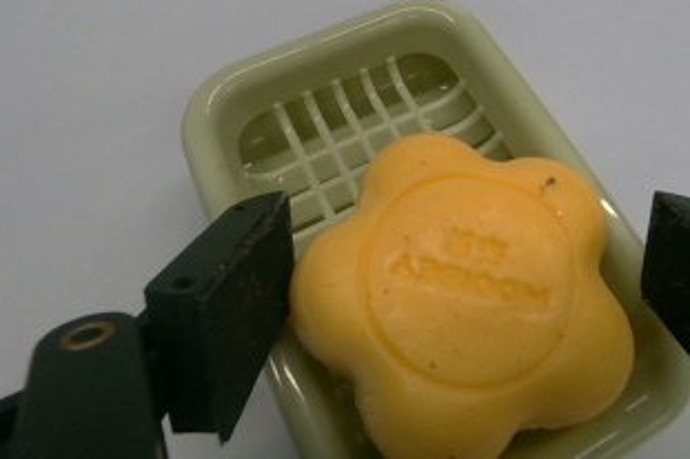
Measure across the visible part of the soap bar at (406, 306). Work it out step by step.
Real size ≈ 5.6 cm
Endpoints: (298, 332), (598, 261)
Size in the image = √((598 − 298)² + (332 − 261)²) = 308 px
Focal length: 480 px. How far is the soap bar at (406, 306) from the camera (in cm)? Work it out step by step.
Depth = focal length × real size ÷ size in the image = 480 × 5.6 ÷ 308 = 8.7 cm
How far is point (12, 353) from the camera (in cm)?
12.7
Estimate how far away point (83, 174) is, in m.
0.148
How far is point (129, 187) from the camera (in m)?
0.146
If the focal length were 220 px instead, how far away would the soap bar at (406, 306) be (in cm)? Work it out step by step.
Depth = focal length × real size ÷ size in the image = 220 × 5.6 ÷ 308 = 4.0 cm
